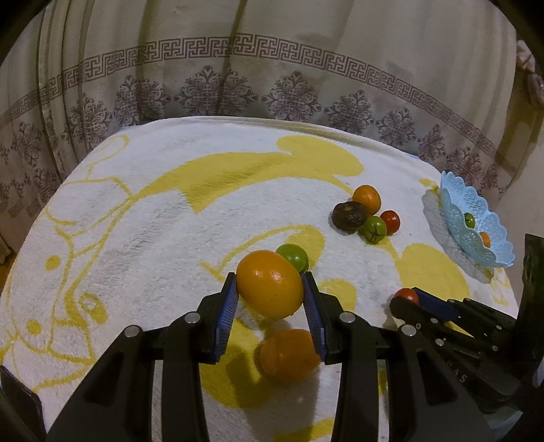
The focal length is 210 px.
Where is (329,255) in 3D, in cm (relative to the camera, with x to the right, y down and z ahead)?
(5.8, 3.0, 19.7)

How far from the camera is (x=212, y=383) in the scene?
4.16 inches

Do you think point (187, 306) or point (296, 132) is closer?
point (187, 306)

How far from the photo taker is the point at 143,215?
182mm

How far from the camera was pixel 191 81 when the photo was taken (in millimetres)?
345

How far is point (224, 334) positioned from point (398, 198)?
315 millimetres

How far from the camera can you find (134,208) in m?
0.19

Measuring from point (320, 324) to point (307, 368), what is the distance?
2.29 inches

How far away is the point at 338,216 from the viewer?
0.21 m

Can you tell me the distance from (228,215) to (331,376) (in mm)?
172

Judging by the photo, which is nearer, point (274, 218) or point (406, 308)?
point (406, 308)

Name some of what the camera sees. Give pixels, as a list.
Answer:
- green tomato (293,257)

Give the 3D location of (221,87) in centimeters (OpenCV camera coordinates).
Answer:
(-10.4, -29.4, 37.2)

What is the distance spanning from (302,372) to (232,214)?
6.12 inches

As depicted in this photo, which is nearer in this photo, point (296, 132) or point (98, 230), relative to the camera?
point (98, 230)

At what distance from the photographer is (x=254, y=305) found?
0.11 m

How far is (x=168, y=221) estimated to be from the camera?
184mm

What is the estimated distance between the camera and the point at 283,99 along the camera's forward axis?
0.41m
